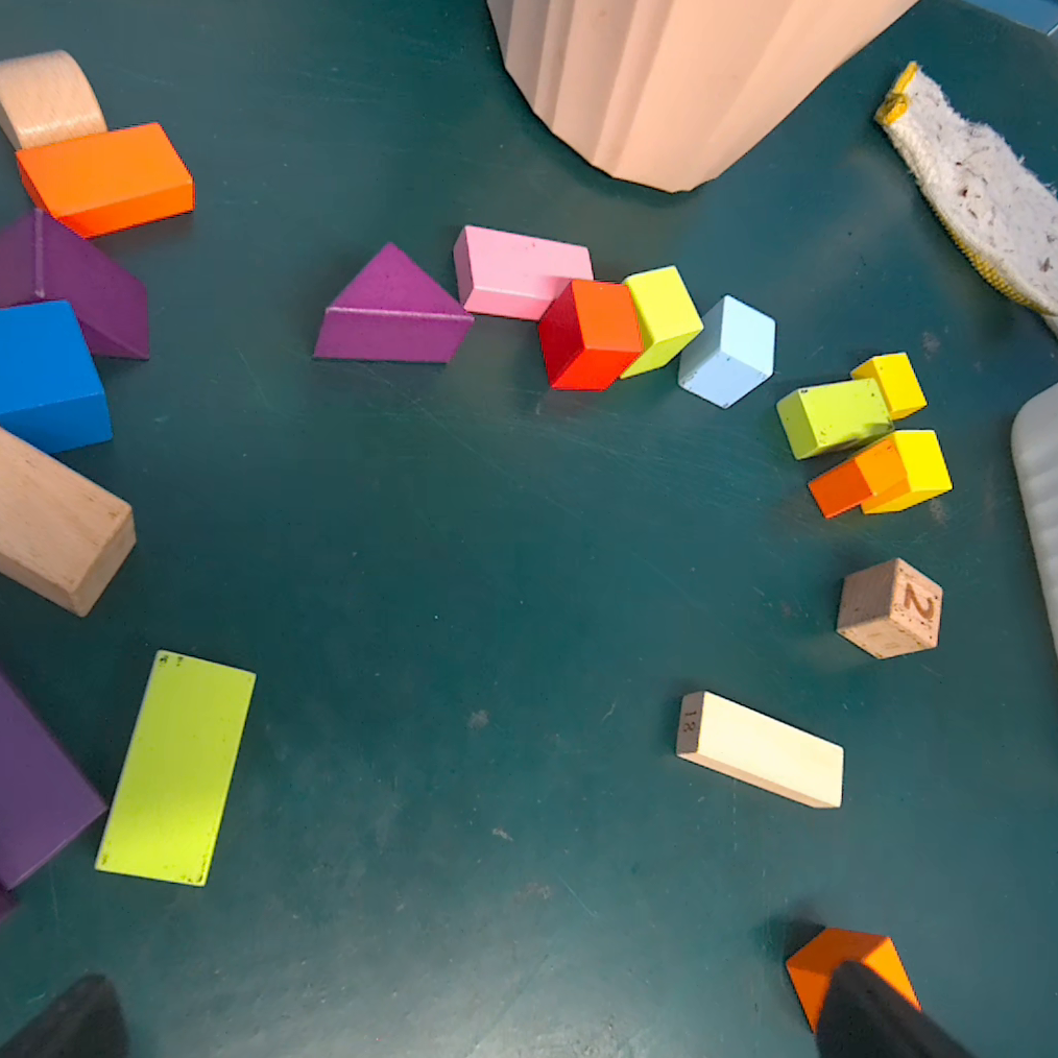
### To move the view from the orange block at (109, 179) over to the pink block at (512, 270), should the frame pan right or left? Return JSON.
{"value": "right"}

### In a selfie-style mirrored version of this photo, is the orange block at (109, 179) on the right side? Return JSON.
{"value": "yes"}

